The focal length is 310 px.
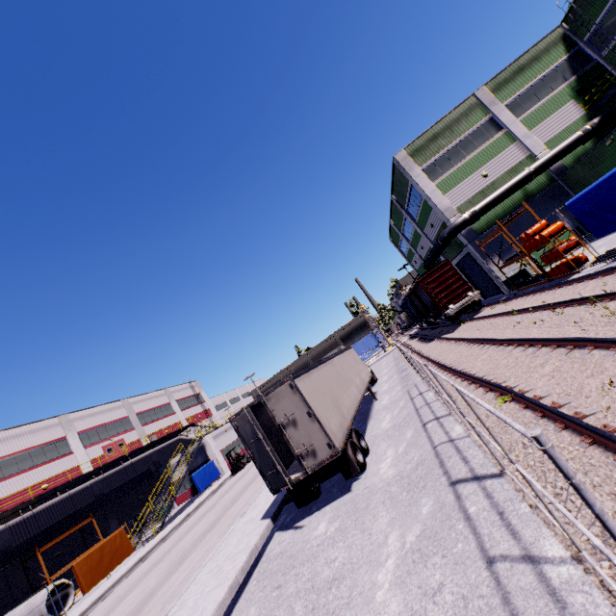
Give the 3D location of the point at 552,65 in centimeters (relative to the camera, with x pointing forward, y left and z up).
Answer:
(2478, -1971, 1948)

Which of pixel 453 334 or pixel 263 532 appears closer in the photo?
pixel 263 532

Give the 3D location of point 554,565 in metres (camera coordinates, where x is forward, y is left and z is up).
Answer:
(3.38, -2.71, -2.82)

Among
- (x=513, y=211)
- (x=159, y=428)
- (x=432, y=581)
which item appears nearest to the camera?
(x=432, y=581)

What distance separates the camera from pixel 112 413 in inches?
1491

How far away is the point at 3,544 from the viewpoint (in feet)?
76.2

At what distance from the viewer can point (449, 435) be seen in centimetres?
798

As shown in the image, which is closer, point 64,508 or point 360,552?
point 360,552

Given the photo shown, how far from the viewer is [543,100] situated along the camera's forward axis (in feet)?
81.2

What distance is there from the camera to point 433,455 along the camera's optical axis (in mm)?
7676

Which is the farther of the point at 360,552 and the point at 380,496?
the point at 380,496

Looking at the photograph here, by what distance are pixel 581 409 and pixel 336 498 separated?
24.1ft

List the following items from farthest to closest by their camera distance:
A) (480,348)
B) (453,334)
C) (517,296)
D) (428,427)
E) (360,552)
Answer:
(453,334), (517,296), (480,348), (428,427), (360,552)

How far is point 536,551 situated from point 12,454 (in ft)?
126

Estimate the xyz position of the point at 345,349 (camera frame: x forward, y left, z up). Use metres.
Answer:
(21.03, -2.53, -2.86)

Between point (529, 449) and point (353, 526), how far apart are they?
4.59 m

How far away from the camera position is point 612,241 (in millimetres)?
17594

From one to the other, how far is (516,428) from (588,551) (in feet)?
9.06

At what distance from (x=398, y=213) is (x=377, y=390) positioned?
22896mm

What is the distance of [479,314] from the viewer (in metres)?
23.3

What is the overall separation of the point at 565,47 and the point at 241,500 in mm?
40867

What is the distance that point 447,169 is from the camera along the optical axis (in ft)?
86.1

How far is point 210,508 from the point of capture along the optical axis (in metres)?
21.9
